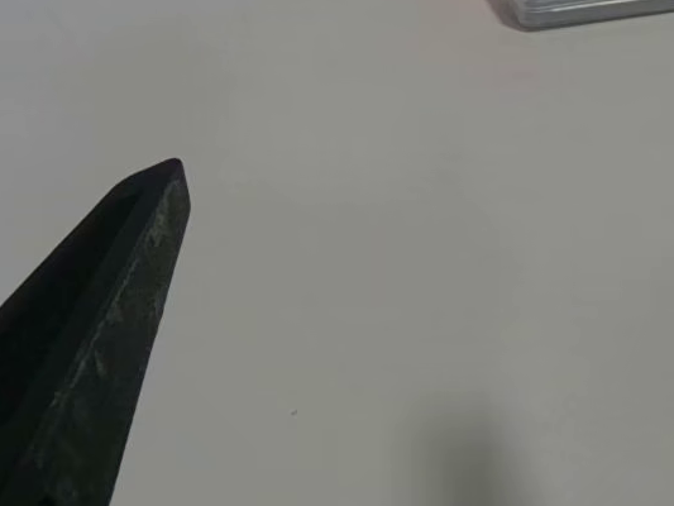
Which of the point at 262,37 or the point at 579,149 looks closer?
the point at 579,149

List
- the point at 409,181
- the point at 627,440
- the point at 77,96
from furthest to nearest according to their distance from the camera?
the point at 77,96, the point at 409,181, the point at 627,440

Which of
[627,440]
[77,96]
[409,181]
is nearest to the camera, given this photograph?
[627,440]

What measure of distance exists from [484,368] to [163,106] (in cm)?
18.9

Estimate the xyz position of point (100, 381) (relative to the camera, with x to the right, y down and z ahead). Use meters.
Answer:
(-0.027, 0.015, 0.100)

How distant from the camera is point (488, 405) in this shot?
24.0cm

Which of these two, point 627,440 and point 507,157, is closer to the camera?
point 627,440

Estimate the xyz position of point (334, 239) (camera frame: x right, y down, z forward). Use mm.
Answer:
(0, -5, 292)

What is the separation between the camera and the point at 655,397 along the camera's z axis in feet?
0.775

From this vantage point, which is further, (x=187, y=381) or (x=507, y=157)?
(x=507, y=157)

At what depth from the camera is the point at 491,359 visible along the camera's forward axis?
251mm

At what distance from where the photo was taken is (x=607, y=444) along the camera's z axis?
229mm

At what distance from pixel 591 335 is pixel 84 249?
0.185 meters

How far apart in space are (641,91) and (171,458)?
23.7cm

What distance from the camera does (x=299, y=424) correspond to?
24.3cm

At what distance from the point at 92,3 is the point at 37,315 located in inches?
14.40

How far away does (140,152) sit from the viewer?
336 millimetres

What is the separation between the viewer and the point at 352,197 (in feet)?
1.004

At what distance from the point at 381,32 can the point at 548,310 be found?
18.1 cm

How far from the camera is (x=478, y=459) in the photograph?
23.0 cm

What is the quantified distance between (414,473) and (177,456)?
0.067 meters

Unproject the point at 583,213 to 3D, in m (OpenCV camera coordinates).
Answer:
(0.090, -0.014, 0.290)

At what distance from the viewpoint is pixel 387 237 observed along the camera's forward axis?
0.954 feet
